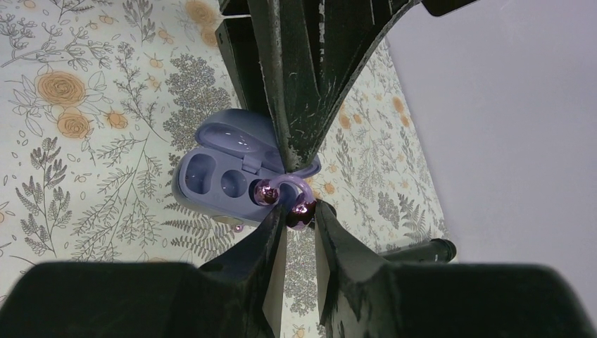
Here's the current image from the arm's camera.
depth at the spot at (446, 157) = 66 cm.
the spot at (127, 140) camera depth = 33 cm.
line length the spot at (495, 105) to the spot at (375, 30) = 56 cm.
the spot at (448, 103) depth from viewpoint = 65 cm.
